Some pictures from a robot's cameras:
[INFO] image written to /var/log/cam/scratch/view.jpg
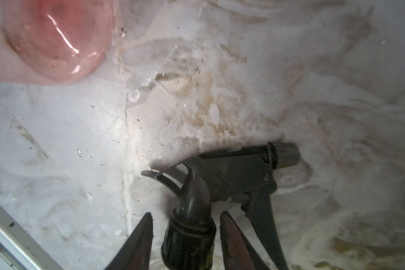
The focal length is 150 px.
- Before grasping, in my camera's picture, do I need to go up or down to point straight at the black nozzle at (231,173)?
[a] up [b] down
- a
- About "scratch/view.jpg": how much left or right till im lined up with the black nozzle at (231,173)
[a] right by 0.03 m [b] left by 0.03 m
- a
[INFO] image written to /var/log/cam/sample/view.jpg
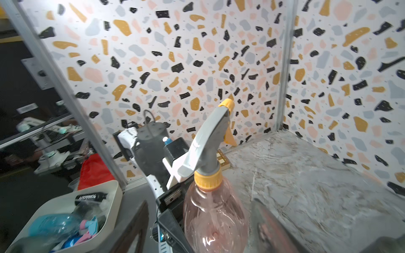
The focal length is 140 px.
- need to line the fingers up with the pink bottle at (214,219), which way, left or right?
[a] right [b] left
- a
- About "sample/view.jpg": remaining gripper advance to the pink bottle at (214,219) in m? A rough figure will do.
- 0.03 m
